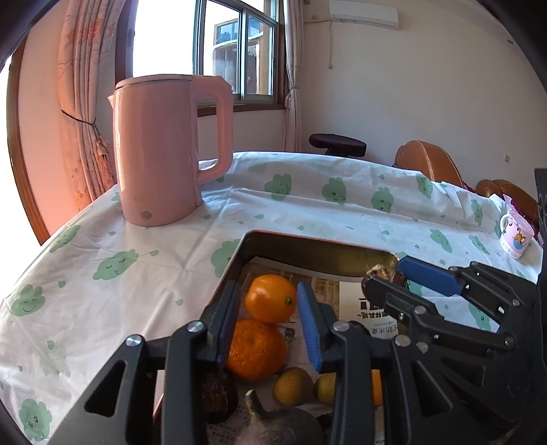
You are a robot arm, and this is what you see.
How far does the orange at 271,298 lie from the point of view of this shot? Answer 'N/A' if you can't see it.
0.109m

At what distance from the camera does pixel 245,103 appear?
1.457m

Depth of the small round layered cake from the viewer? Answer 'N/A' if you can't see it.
N/A

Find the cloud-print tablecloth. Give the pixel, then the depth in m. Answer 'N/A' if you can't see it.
136,253, 0.225m

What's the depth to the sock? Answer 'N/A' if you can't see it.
N/A

